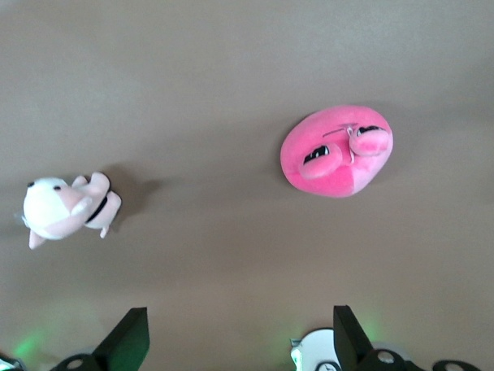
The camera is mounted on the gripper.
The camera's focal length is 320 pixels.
[request] The pink toy at [336, 150] is to the right of the end effector, true?
[reply] Yes.
[request] What's the along-axis gap between the gripper tips and the pink toy at [336, 150]? Use inches.
[reply] About 11.1 in.
